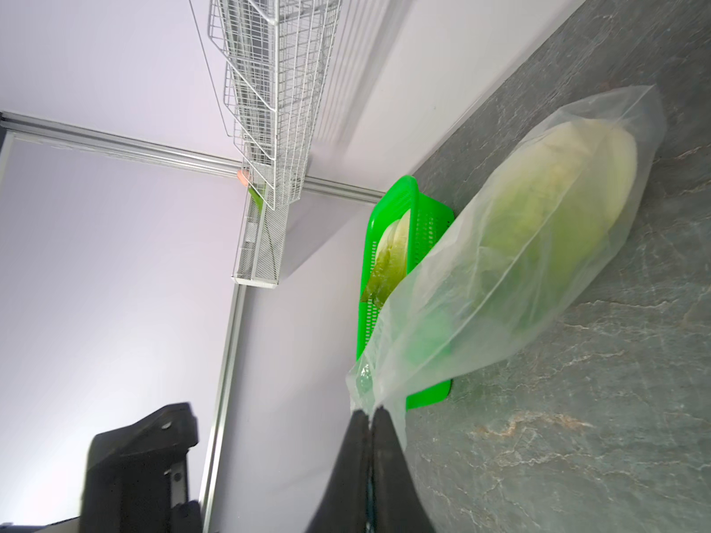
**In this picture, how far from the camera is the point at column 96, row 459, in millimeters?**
195 mm.

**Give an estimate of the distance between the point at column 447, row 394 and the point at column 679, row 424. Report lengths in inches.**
11.3 in.

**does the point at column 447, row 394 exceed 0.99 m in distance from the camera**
No.

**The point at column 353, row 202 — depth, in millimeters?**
919 mm.

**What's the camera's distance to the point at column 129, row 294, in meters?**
0.757 m.

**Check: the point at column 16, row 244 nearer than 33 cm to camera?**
No.

